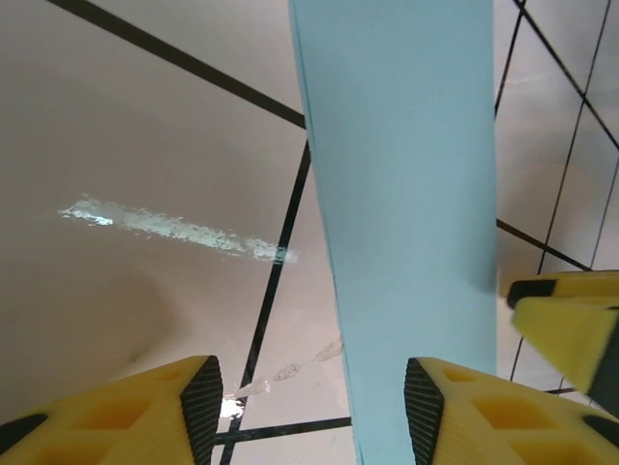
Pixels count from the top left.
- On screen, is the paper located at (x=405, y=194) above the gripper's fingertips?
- Yes.
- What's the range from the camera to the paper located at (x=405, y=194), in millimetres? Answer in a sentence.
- I'd say 152 mm.
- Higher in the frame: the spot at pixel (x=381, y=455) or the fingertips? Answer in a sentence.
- In the frame, the fingertips appear higher than the spot at pixel (x=381, y=455).
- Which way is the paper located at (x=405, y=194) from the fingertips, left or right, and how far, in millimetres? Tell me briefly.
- Maybe 37 mm right.
